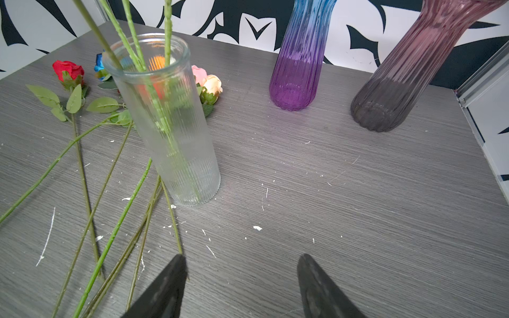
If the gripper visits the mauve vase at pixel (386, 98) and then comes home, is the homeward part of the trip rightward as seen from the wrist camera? No
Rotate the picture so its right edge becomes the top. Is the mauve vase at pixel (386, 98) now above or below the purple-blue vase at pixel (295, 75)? Above
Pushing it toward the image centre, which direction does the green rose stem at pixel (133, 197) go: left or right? Right
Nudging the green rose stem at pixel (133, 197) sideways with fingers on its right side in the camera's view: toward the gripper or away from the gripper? Away from the gripper
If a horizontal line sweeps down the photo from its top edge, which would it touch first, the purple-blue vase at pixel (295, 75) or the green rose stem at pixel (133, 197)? The purple-blue vase
